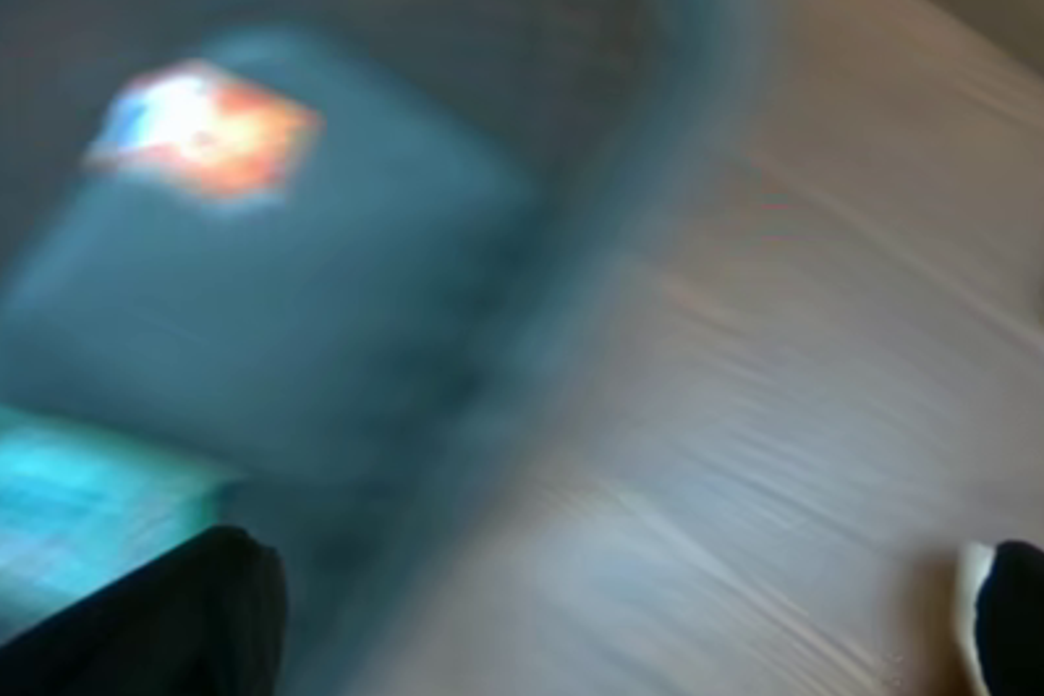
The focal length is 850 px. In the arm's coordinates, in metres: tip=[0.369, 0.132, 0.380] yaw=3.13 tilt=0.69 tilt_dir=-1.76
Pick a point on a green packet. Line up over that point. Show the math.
Green packet: at (71, 501)
Where the gripper would land: (518, 490)
Error right in the image ≈ -0.211 m
Error up in the image ≈ -0.006 m
Image right, in the arm's axes = (cos(yaw), sin(yaw)) = (cos(3.13), sin(3.13)) = (-1.000, 0.012)
Image up, in the arm's axes = (-sin(yaw), cos(yaw)) = (-0.012, -1.000)
Move = error right * image right + error up * image up = -0.211 * (-1.000, 0.012) + (-0.006) * (-0.012, -1.000) = (0.211, 0.003) m
New position = tip + move = (0.369, 0.132) + (0.211, 0.003) = (0.580, 0.135) m
Length of the move = sqrt(0.211^2 + 0.003^2) = 0.211 m
Lined up to begin with (within 0.02 m)? 0.211 >= 0.02, so no
